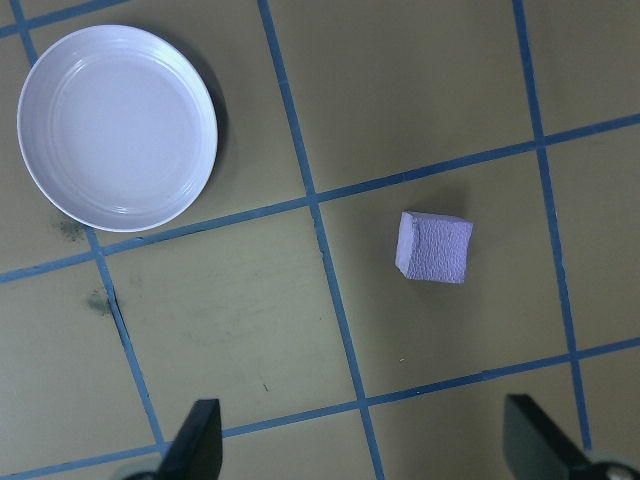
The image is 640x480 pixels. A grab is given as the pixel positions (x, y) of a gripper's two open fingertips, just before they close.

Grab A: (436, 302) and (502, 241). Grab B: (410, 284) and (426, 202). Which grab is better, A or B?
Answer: B

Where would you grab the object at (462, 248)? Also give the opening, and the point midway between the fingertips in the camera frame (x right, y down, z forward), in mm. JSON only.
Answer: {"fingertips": [[392, 241], [469, 248]], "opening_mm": 77, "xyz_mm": [105, 8, 458]}

